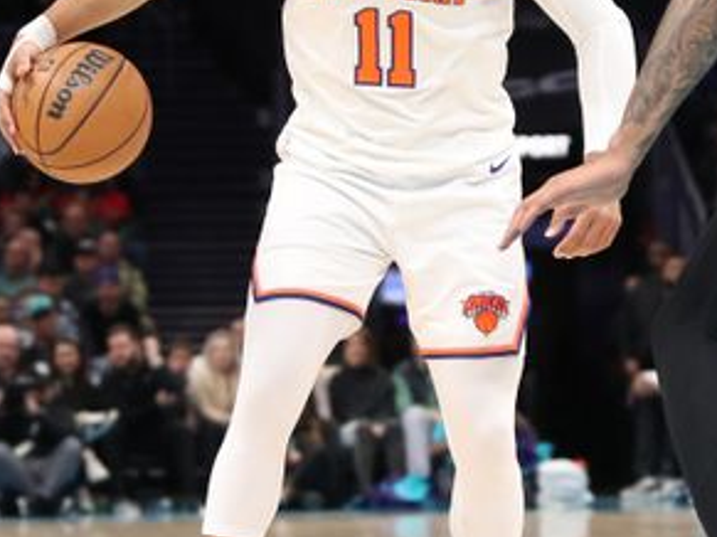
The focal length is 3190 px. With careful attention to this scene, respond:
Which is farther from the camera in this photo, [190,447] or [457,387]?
[190,447]

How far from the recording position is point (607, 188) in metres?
5.21

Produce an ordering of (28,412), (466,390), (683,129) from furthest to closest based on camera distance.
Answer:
(683,129), (28,412), (466,390)

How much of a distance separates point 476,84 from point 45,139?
955 millimetres

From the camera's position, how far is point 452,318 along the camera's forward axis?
21.7ft

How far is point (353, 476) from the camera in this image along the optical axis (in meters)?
20.9

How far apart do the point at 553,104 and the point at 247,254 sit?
4856mm

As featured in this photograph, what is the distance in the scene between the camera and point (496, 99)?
6.80m

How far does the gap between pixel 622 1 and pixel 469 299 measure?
768 inches

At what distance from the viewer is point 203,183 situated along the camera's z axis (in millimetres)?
27340

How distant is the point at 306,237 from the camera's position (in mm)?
6640

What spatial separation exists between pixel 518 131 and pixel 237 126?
17.2 feet

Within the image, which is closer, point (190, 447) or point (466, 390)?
point (466, 390)

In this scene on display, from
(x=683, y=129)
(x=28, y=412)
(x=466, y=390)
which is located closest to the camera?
(x=466, y=390)

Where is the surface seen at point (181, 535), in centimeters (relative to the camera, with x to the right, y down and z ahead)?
(-91, 137, 1647)

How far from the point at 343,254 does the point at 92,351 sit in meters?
15.2

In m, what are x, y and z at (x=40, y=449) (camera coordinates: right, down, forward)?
(-1.97, 1.13, 20.03)

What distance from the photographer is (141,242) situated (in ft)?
84.5

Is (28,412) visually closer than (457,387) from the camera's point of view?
No

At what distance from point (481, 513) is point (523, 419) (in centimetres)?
1496

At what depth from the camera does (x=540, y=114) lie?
22.6m

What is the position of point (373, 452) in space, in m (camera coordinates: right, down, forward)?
(0.10, 1.20, 20.89)

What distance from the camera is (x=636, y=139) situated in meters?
5.19
